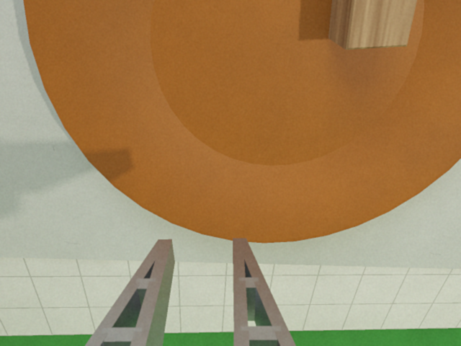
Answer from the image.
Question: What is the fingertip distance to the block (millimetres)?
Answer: 114 mm.

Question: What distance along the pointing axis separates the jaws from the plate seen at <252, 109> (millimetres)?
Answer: 93 mm.

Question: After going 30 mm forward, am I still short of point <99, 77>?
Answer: Yes.

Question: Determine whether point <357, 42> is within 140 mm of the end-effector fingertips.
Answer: Yes.

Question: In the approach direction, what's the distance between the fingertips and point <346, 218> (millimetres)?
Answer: 83 mm.

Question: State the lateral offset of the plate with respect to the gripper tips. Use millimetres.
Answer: 22 mm to the right.

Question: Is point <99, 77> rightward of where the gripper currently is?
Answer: No.

